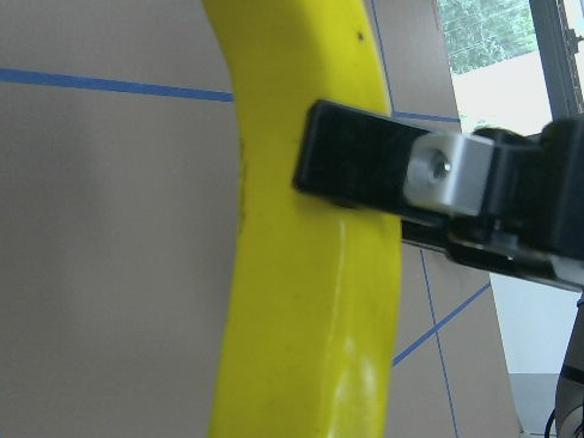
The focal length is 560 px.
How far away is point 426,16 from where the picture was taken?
126.2 centimetres

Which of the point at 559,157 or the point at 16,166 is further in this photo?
the point at 16,166

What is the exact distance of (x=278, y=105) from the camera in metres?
0.151

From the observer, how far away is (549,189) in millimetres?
122

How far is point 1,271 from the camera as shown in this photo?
381 mm

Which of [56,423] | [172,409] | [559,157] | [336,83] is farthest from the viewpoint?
[172,409]

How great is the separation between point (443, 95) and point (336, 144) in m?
1.214

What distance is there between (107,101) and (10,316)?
201 mm

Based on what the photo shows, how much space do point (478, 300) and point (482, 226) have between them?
3.901ft

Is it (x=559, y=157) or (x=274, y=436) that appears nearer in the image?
(x=559, y=157)

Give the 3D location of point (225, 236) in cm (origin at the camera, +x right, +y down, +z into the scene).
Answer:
(-7.0, 1.8, 58.2)

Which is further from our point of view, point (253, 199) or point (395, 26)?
point (395, 26)

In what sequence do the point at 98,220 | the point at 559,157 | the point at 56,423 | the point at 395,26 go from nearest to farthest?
the point at 559,157
the point at 56,423
the point at 98,220
the point at 395,26

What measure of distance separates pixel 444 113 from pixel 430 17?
8.87 inches

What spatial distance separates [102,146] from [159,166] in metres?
0.064

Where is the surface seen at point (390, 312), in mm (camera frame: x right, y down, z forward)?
(29, 27, 162)

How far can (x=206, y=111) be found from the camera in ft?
1.928

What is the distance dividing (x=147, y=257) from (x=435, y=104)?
892 millimetres

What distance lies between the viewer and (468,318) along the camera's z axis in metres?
1.178

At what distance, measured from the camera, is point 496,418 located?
1.233 meters

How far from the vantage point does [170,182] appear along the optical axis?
0.528 metres

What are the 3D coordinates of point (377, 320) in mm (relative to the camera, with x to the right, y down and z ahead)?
(24, 29, 158)

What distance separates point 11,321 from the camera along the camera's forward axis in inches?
15.00
